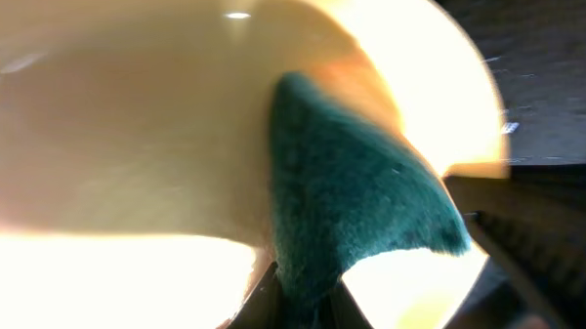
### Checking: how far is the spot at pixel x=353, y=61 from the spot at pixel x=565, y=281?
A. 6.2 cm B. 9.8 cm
B. 9.8 cm

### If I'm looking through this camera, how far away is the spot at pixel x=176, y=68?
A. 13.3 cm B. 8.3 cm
B. 8.3 cm

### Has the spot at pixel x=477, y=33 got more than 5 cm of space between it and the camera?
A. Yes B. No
A. Yes

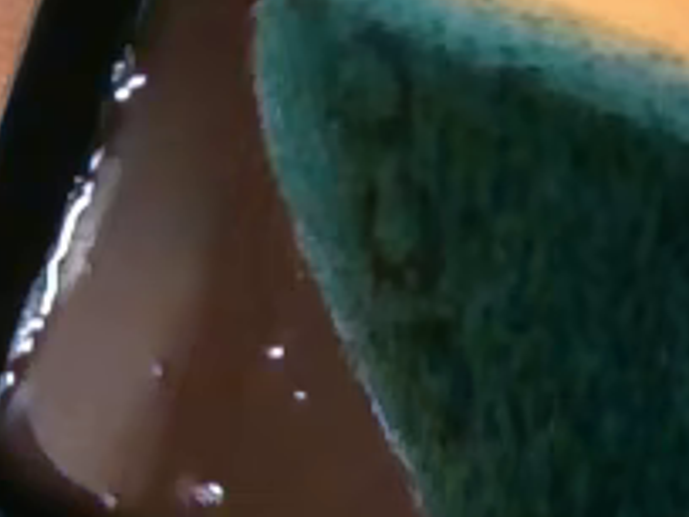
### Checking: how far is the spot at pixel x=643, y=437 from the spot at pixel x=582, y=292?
1.0 cm

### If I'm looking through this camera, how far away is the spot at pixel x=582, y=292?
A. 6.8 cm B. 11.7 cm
A. 6.8 cm

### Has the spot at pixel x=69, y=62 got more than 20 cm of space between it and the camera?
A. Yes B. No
A. Yes

